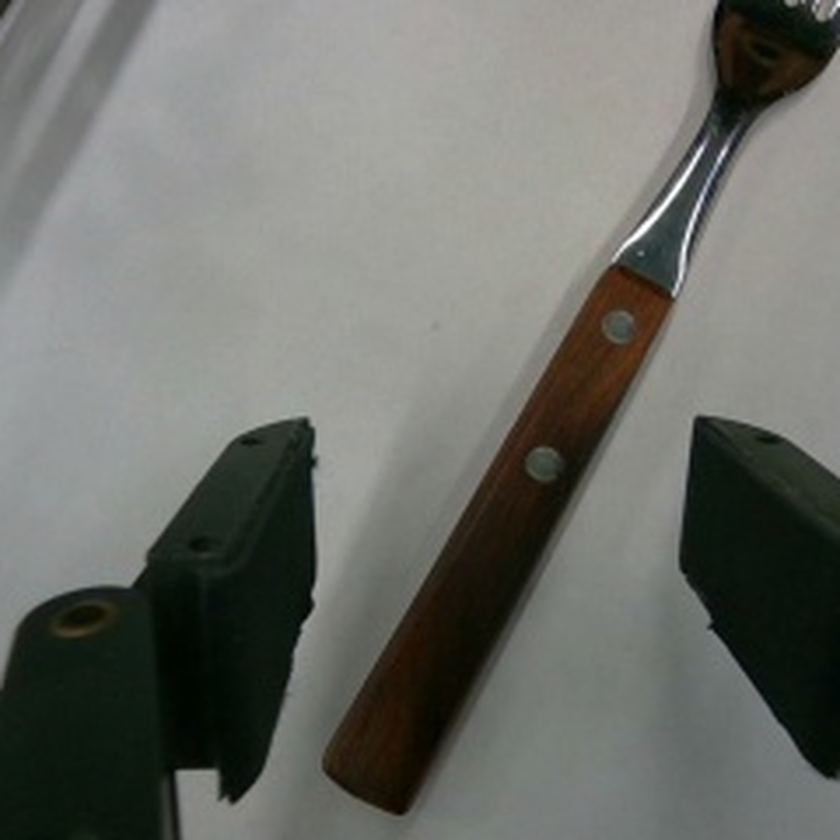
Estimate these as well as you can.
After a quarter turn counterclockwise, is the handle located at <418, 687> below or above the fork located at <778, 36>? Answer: below
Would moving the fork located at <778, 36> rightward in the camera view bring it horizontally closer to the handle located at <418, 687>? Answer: no
